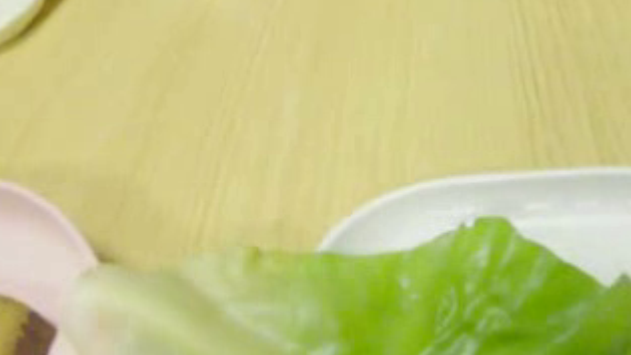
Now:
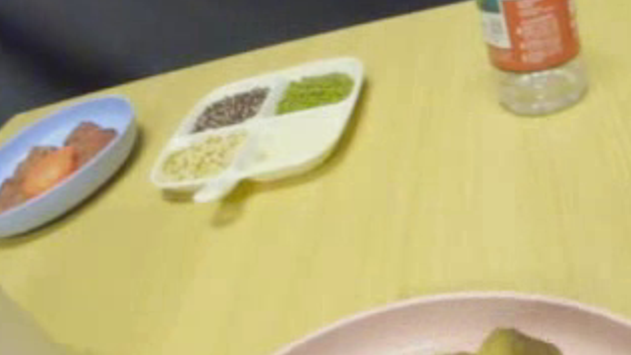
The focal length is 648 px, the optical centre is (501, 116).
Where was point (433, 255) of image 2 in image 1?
[38, 132]
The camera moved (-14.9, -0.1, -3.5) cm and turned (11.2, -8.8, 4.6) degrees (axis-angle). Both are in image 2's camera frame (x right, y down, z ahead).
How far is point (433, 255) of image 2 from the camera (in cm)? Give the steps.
Same point in image 1: (38, 132)
Lens distortion: too large to triangulate
Depth by eye: about 31.5 cm
